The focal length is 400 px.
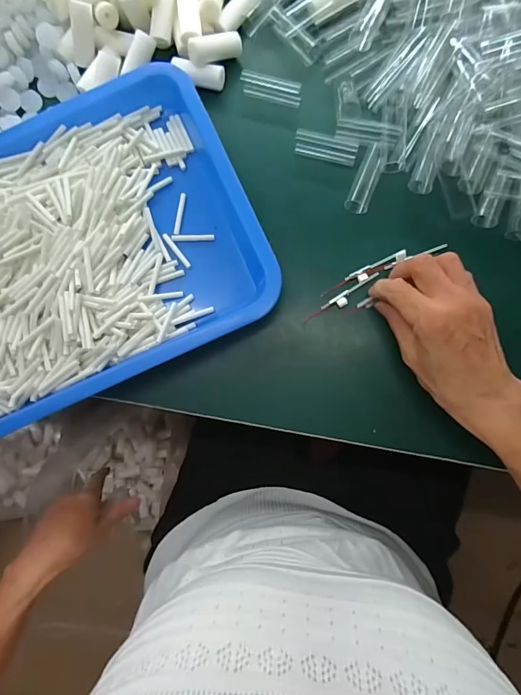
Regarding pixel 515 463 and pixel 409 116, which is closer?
pixel 515 463

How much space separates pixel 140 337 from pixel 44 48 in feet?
0.99

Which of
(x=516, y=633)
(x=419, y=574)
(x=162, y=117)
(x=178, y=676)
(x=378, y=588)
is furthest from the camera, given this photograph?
(x=516, y=633)

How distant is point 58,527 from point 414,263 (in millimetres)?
429

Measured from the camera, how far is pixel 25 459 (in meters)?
0.91

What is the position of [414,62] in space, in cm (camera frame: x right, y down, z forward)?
(13.6, -25.1, 35.1)

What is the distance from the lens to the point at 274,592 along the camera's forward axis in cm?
26.3

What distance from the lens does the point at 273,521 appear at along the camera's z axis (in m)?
0.41

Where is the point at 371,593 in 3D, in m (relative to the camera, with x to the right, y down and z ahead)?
(0.075, 0.166, 0.269)

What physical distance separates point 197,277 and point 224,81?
195 mm

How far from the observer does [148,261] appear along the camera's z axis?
14.64 inches

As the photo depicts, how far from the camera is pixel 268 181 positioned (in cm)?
38.5

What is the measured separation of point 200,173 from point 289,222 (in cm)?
9.7

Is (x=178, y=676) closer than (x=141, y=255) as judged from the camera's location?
Yes

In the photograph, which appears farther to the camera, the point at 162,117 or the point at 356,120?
the point at 162,117

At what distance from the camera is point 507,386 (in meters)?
0.29

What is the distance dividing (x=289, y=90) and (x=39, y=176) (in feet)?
0.81

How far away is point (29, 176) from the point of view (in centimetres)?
37.4

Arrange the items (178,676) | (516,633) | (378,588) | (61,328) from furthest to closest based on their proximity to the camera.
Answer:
(516,633), (61,328), (378,588), (178,676)

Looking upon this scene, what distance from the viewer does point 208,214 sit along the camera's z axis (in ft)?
1.24

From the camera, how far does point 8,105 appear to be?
0.40 meters

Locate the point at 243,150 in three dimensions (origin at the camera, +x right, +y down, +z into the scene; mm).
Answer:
(-17, -194, 391)

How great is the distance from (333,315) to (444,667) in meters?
0.25
